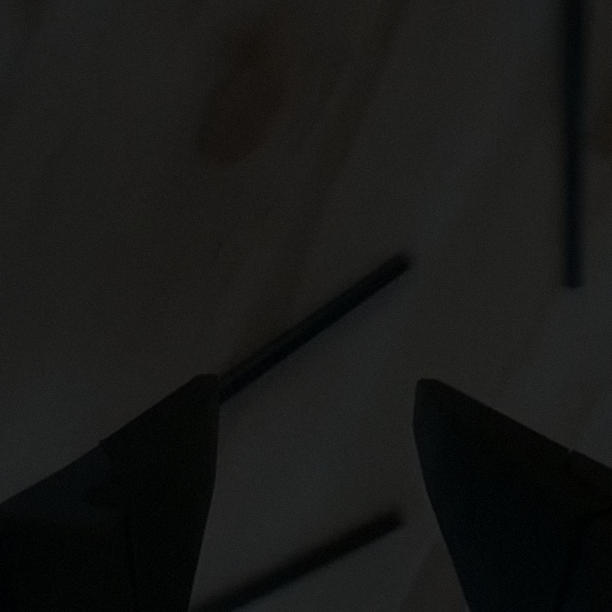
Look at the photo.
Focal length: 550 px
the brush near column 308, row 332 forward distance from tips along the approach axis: 4.5 cm.
